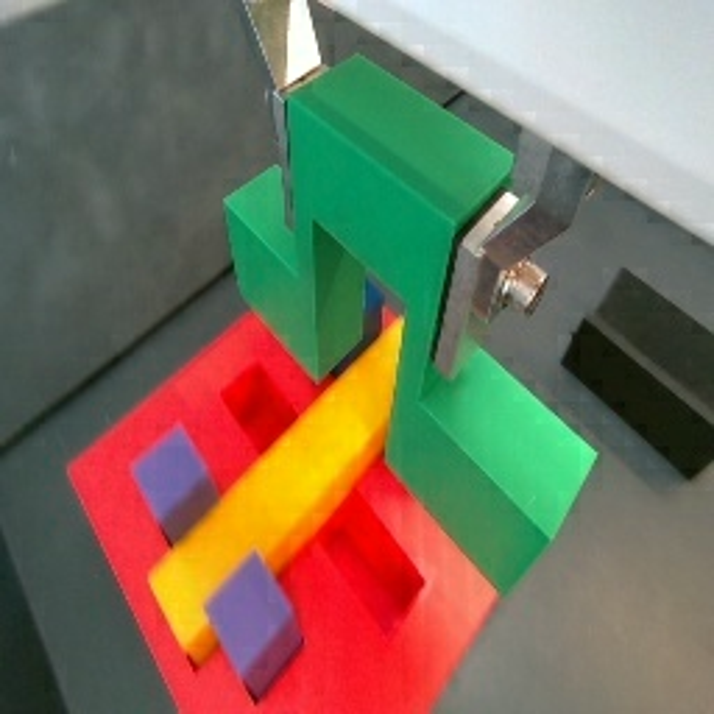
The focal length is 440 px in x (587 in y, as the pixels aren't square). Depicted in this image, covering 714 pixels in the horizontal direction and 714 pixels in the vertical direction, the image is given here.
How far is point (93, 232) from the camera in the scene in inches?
14.48

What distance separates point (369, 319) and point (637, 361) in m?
0.22

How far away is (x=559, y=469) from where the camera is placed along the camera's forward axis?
139 millimetres

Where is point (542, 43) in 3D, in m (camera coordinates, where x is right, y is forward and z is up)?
(0.028, 0.062, 0.034)

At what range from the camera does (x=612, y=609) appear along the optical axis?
298mm

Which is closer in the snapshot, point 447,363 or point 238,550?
point 447,363

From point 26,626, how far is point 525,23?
0.36 metres

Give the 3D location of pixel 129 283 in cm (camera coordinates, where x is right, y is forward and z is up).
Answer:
(-19.4, 38.4, 5.1)

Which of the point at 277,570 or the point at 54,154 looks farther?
the point at 54,154

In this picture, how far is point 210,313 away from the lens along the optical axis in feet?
1.36

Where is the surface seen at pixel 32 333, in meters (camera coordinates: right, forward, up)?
(-0.255, 0.348, 0.016)

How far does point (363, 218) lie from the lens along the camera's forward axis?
0.13 metres

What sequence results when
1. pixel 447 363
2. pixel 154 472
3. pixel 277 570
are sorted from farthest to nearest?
pixel 277 570 > pixel 154 472 > pixel 447 363

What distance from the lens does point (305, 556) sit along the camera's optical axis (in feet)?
0.86

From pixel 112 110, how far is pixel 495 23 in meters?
0.40

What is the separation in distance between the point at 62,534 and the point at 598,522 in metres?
0.40

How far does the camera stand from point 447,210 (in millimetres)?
108

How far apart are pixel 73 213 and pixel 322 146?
320 millimetres

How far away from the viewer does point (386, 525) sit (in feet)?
0.89

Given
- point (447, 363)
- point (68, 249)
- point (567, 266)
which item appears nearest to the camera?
point (447, 363)

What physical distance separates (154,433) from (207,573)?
3.92 inches

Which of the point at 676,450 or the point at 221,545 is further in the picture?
the point at 676,450

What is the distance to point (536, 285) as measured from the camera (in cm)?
10.4
